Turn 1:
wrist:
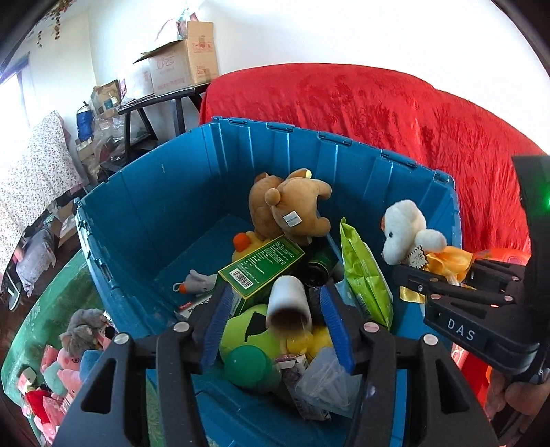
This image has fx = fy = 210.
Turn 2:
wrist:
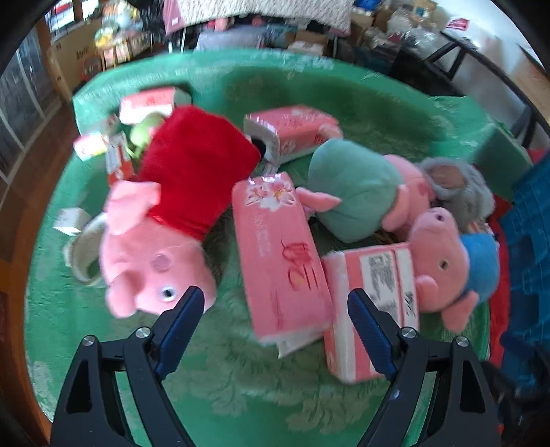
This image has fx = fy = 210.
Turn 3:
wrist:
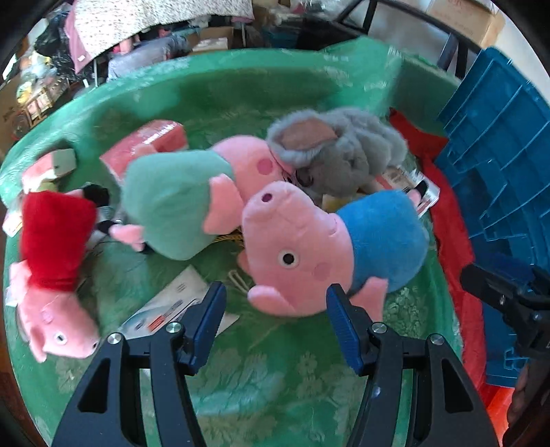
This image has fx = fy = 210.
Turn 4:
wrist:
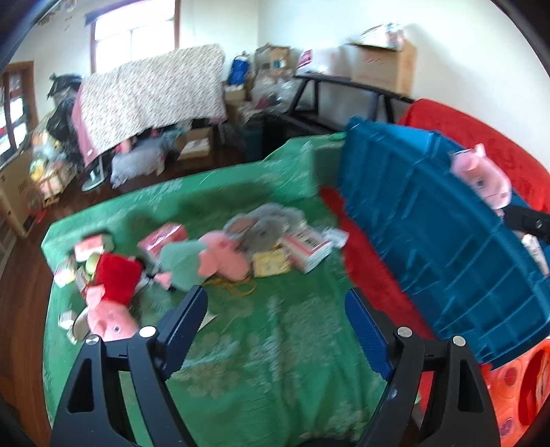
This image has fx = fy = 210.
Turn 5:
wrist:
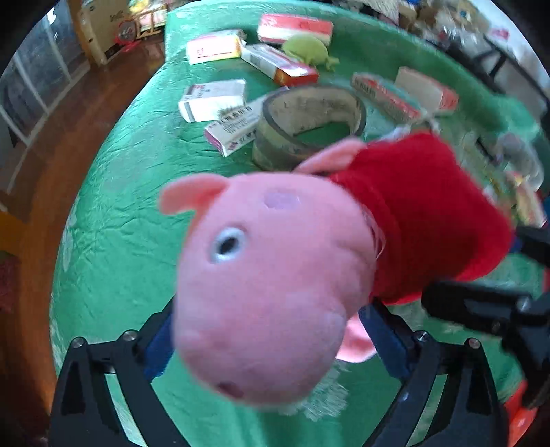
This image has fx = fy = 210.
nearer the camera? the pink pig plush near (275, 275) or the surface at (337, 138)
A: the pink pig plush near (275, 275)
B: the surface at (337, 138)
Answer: A
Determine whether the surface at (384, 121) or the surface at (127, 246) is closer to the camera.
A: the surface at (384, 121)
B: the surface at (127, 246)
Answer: B
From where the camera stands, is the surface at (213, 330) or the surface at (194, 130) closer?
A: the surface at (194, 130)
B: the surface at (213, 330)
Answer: B
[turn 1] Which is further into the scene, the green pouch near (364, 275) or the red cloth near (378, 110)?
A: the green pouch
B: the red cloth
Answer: B
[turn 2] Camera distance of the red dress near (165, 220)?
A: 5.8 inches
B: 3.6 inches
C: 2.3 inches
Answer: A
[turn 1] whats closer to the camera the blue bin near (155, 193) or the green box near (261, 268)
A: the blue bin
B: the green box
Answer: B
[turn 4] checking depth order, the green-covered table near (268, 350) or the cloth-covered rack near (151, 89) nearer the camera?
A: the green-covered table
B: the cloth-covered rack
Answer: A
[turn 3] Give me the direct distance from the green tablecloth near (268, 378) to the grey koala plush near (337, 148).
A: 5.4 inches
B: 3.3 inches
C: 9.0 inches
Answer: C
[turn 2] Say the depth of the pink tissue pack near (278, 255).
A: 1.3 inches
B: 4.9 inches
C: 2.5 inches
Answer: B
